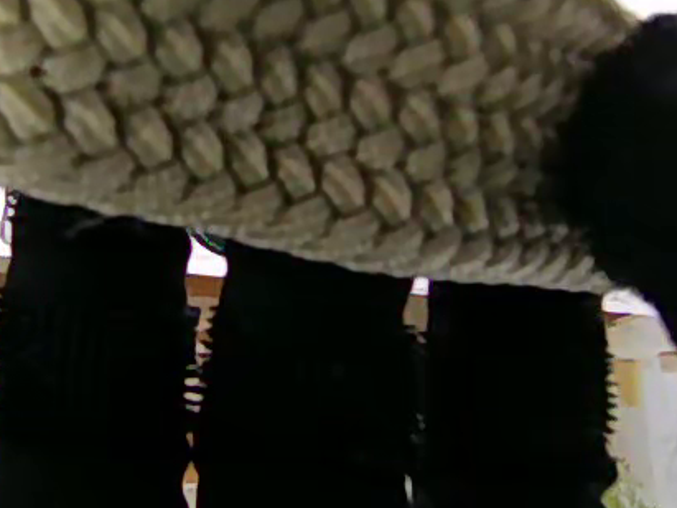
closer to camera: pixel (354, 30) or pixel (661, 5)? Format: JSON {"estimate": "pixel (354, 30)"}
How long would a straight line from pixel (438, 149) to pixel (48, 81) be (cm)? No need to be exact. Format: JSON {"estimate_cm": 4}
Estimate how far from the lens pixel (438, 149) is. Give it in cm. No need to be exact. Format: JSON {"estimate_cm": 8}
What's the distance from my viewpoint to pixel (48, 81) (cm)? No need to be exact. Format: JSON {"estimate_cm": 7}
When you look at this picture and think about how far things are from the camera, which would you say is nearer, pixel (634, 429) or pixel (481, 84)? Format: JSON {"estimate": "pixel (481, 84)"}
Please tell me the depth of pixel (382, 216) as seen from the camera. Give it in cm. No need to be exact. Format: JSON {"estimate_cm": 8}
